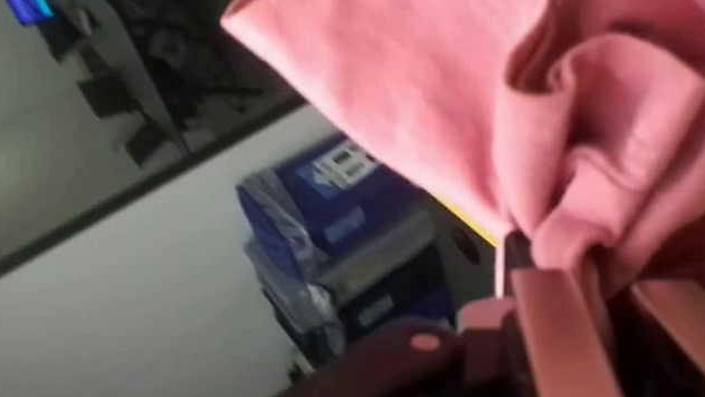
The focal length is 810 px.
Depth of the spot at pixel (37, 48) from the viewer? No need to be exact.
Estimated at 3.1m.
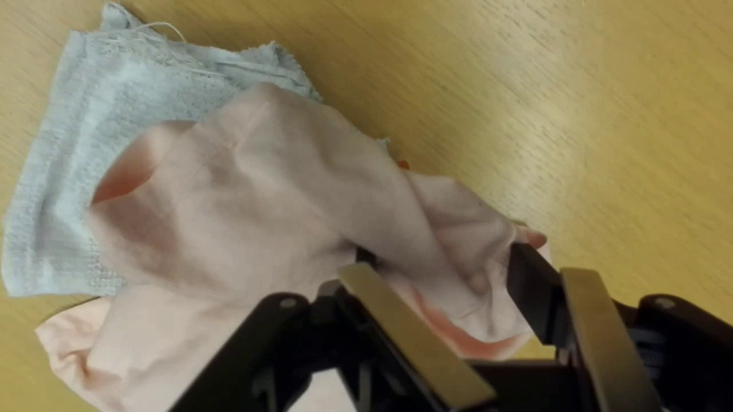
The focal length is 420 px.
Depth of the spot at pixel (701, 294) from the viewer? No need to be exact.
Estimated at 0.3m.
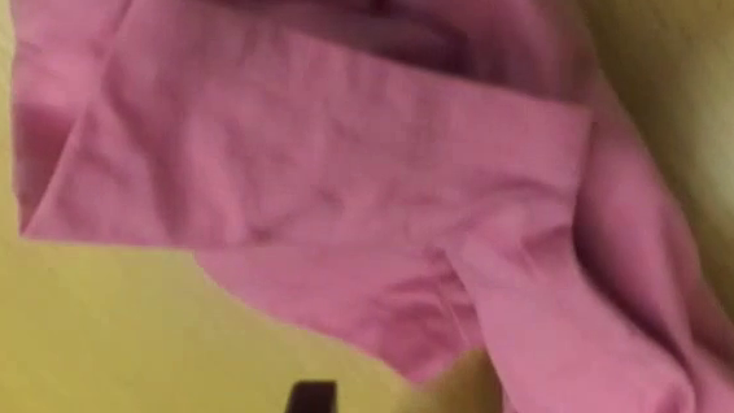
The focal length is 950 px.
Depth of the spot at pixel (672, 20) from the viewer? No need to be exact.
Estimated at 0.3m.
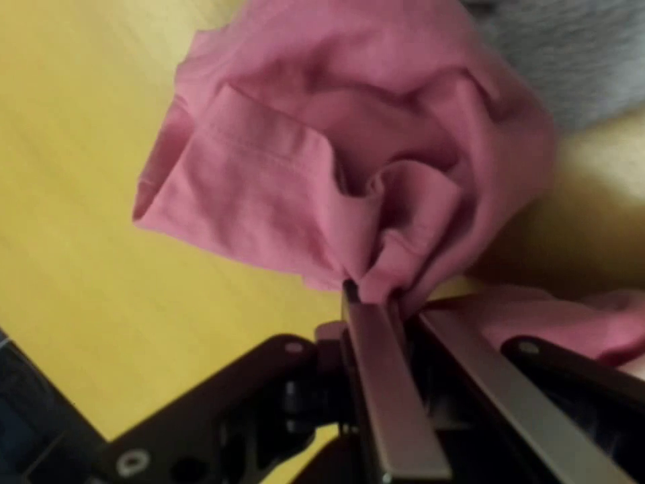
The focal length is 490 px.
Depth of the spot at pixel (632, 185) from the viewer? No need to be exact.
Estimated at 0.2m.
